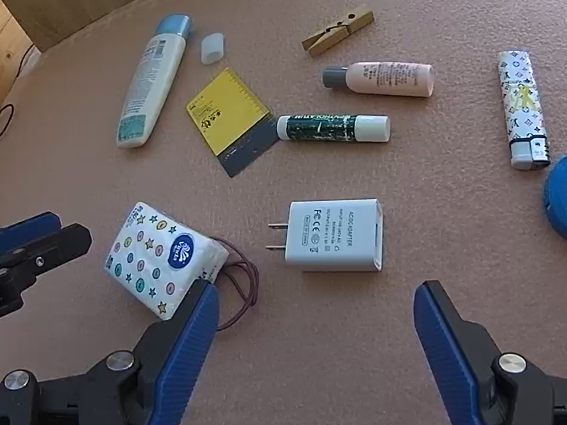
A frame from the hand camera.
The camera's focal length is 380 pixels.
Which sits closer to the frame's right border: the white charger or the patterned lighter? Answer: The patterned lighter
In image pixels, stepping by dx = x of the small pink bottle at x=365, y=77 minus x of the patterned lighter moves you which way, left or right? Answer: Left
